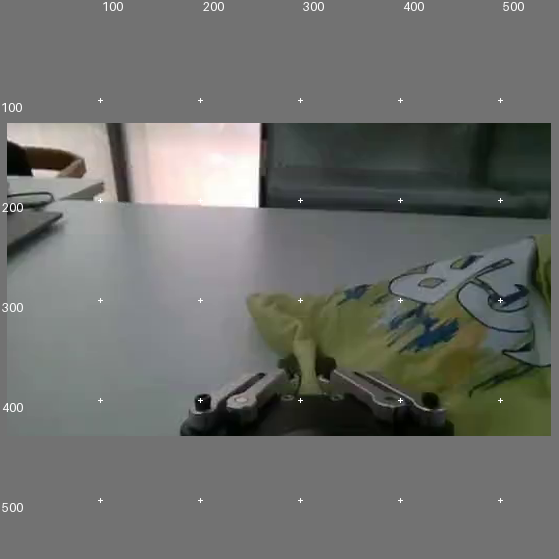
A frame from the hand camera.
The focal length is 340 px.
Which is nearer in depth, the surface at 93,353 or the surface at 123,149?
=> the surface at 93,353
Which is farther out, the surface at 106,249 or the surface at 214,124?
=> the surface at 214,124
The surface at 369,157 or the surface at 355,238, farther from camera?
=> the surface at 369,157
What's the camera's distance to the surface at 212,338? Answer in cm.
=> 25.5 centimetres
